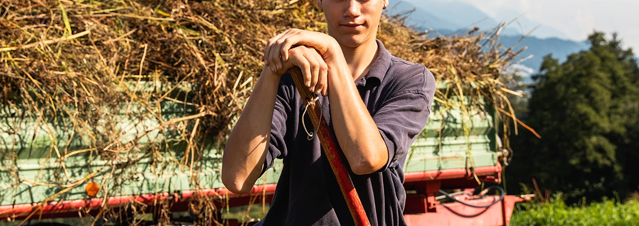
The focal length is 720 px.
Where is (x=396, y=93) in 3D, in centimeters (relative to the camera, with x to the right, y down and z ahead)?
(19, -5, 176)

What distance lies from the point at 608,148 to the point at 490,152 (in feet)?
141

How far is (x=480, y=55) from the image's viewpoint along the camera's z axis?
4.83 meters

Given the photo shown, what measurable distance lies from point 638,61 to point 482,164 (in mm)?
60431

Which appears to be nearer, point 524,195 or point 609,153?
point 524,195

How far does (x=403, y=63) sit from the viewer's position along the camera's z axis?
6.13ft

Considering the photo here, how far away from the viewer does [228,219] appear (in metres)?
4.19

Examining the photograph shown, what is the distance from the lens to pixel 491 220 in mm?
5028

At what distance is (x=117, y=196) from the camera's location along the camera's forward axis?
3463 mm

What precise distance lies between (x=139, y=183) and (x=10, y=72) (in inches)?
31.2

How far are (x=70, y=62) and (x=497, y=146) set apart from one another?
2.75m

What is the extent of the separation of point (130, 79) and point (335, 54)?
2294 mm

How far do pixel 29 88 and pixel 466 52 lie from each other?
9.05 ft

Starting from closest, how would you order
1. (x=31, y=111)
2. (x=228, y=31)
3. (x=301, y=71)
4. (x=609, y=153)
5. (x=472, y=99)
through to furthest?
(x=301, y=71) → (x=31, y=111) → (x=228, y=31) → (x=472, y=99) → (x=609, y=153)

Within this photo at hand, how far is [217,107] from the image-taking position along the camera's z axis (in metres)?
3.58

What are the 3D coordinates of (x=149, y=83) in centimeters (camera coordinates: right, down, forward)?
(-84, -15, 355)

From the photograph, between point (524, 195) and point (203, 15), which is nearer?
point (203, 15)

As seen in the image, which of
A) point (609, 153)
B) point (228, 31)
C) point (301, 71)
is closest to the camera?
point (301, 71)

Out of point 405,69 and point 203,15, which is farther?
point 203,15

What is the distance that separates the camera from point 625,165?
47.1m

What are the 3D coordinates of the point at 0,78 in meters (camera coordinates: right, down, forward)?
(-1.42, -0.15, 3.21)

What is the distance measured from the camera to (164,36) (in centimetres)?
383

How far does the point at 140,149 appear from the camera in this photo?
347cm
